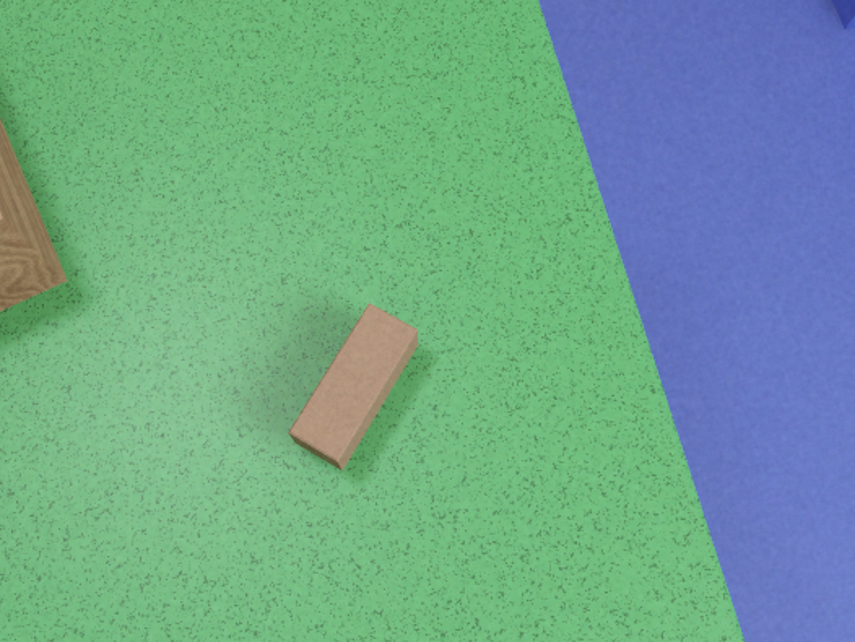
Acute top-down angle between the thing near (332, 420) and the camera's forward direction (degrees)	28 deg
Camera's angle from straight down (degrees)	17 deg
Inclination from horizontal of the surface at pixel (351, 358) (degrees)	0 deg
